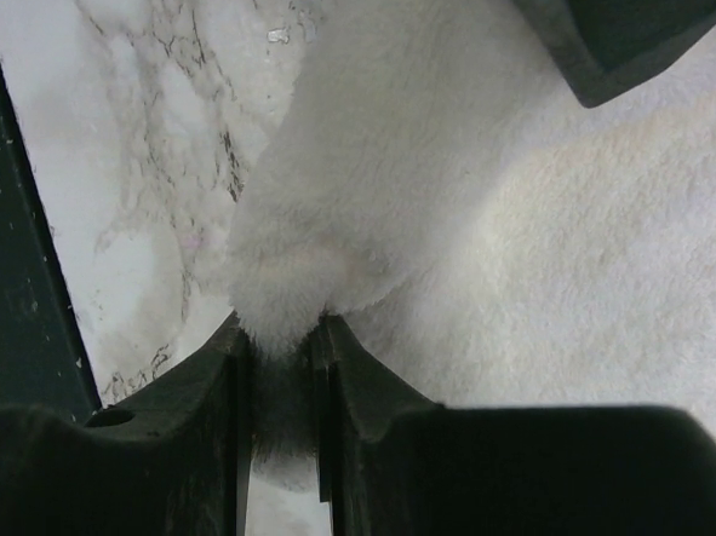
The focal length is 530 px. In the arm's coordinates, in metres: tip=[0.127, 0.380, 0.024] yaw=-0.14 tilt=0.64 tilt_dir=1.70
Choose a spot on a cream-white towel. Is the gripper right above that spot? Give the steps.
Cream-white towel: pixel (580, 234)
Going straight down, the gripper lands at: (286, 313)
Gap right in the picture ≈ 0.078 m
Gap up in the picture ≈ 0.024 m
Picture right, in the arm's axes = (cos(yaw), sin(yaw)) = (cos(-0.14), sin(-0.14)) = (0.990, -0.140)
Picture up, in the arm's axes = (-sin(yaw), cos(yaw)) = (0.140, 0.990)
Move = gap right · picture right + gap up · picture up = 0.078 · (0.990, -0.140) + 0.024 · (0.140, 0.990) = (0.081, 0.013) m
Target = tip + move = (0.127, 0.380) + (0.081, 0.013) = (0.208, 0.393) m
Length of the move = √(0.081² + 0.013²) = 0.082 m
Lined up (within 0.02 m)? 0.082 ≥ 0.02, so no
